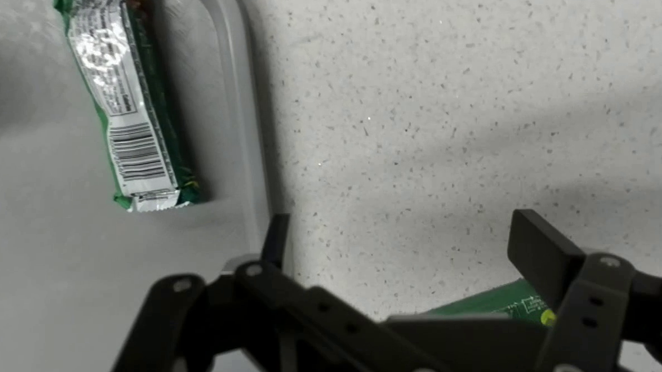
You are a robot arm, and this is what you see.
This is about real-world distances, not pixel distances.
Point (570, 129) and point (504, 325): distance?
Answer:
0.186 m
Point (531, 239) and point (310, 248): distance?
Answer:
0.151 m
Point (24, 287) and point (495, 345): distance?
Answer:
0.317 m
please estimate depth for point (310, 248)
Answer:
0.266 m
